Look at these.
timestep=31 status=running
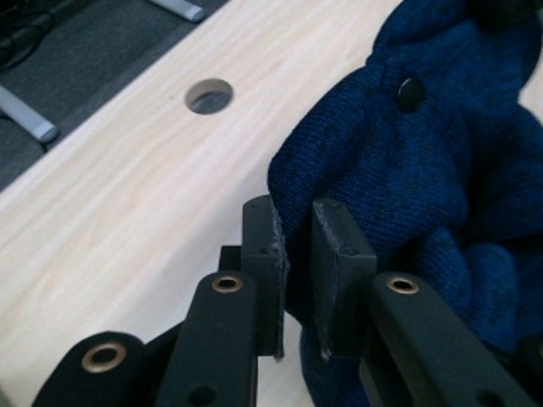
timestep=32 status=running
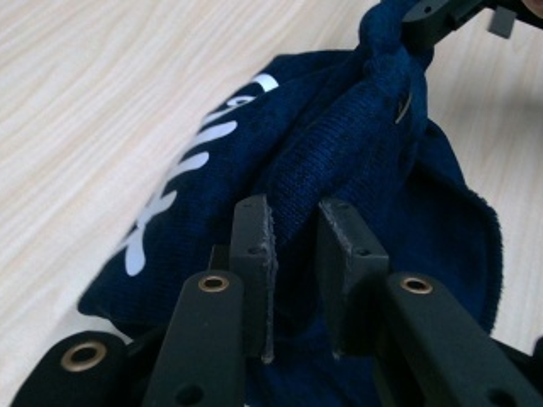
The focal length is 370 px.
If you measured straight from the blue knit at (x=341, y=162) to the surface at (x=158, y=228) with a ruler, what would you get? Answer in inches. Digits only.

3.0

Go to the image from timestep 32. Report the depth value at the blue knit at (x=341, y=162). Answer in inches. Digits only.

4.6

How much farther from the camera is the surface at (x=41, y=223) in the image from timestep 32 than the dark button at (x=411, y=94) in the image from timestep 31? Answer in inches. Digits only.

2.9

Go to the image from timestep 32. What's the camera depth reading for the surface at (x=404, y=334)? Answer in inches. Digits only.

2.4

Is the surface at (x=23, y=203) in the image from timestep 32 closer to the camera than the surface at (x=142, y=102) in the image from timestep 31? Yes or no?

yes

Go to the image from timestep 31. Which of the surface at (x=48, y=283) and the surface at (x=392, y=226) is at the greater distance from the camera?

surface at (x=48, y=283)

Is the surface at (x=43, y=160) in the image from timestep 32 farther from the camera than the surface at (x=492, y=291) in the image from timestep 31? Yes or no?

yes

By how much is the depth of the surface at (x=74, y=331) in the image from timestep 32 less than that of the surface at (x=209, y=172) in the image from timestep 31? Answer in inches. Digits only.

5.7

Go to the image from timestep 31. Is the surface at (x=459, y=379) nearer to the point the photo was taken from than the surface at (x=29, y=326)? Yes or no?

yes

